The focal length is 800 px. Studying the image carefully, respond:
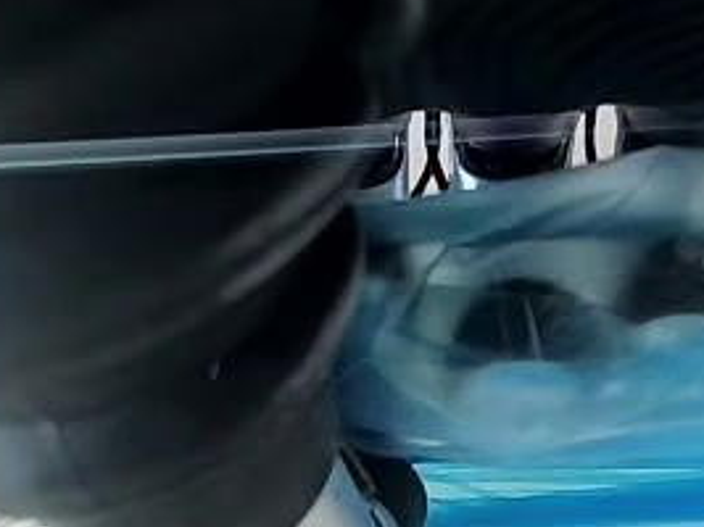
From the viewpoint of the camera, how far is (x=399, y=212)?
0.076 metres

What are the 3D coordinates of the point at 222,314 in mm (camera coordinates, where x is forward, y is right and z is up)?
(53, -8, -3)

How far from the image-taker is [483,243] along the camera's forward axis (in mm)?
74

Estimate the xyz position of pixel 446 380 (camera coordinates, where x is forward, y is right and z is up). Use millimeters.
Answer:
(76, 9, -11)

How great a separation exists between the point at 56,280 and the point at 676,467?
0.283 ft

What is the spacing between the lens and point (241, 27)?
0.153 feet

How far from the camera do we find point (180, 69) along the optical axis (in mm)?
46

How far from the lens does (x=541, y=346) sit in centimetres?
7.4

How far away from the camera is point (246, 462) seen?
0.203ft

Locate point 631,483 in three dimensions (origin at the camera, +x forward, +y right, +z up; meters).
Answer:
(0.105, 0.039, -0.031)

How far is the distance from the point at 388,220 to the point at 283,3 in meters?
0.031

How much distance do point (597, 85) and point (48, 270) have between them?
3.8 centimetres

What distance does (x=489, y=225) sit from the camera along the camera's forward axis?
0.074 meters

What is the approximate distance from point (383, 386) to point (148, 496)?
0.025 m

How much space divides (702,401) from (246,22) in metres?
0.075

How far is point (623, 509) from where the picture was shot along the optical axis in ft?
0.354

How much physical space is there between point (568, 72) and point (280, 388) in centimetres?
3.0

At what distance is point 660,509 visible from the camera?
0.353 ft
